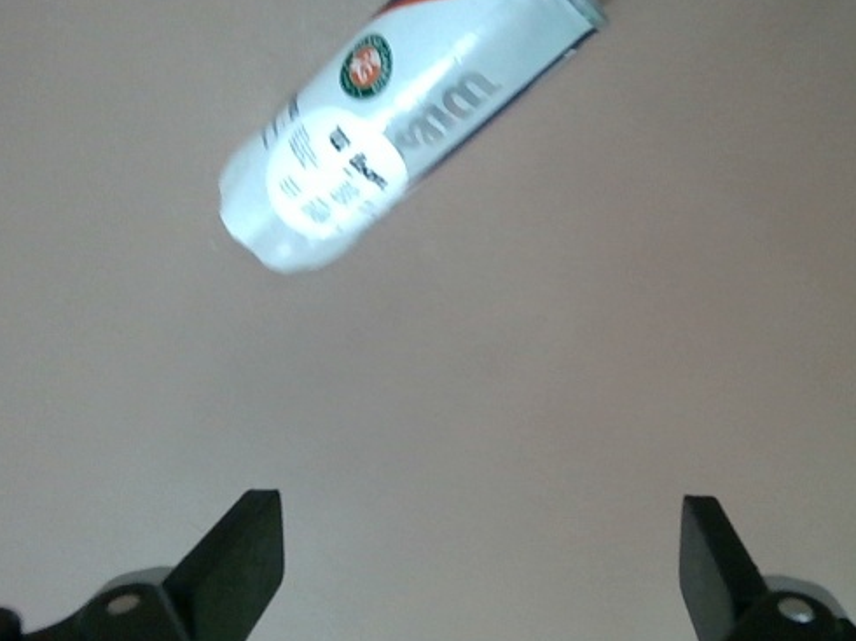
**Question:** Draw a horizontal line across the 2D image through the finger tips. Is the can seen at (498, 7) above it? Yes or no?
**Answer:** yes

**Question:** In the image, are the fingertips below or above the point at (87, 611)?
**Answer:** above

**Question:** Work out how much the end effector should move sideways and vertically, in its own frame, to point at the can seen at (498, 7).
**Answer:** left 0.1 cm and up 16.2 cm

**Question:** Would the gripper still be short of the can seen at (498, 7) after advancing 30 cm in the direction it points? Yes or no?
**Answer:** no

